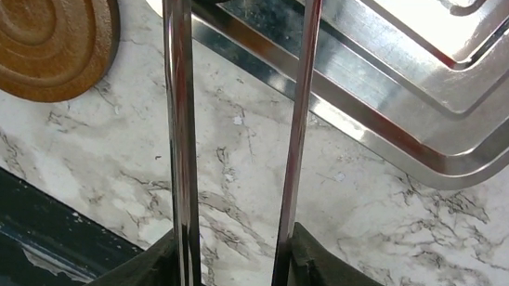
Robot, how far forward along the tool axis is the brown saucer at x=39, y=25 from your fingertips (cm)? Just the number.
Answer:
12.9
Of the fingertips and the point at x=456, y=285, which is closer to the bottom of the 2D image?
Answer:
the point at x=456, y=285
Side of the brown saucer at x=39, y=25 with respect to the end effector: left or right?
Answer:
left
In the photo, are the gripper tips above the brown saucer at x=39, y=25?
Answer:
no
